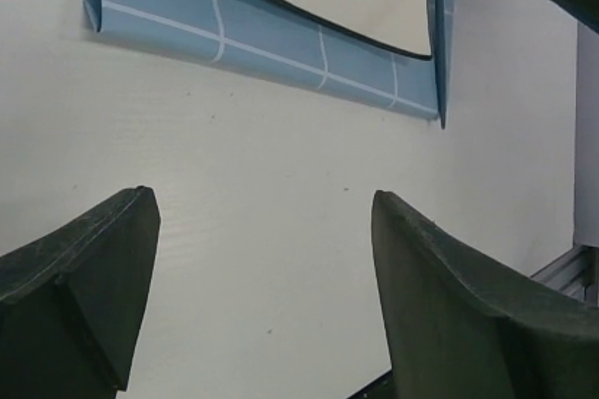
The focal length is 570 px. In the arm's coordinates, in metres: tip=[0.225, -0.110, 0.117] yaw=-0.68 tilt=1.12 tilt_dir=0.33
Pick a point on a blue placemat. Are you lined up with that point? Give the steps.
Blue placemat: at (182, 10)
Going straight down, the gripper lands at: (57, 169)
Gap right in the image ~ 0.056 m
Gap up in the image ~ 0.071 m
Image right, in the arm's axes = (cos(yaw), sin(yaw)) = (cos(-0.68), sin(-0.68)) = (0.778, -0.629)
Image up, in the arm's axes = (-sin(yaw), cos(yaw)) = (0.629, 0.778)
Move = gap right * image right + gap up * image up = 0.056 * (0.778, -0.629) + 0.071 * (0.629, 0.778) = (0.088, 0.020) m
Goal = tip + move = (0.225, -0.110) + (0.088, 0.020) = (0.313, -0.090) m
Length of the move = sqrt(0.088**2 + 0.020**2) = 0.090 m
Lined up (within 0.02 m)? 0.090 >= 0.02, so no
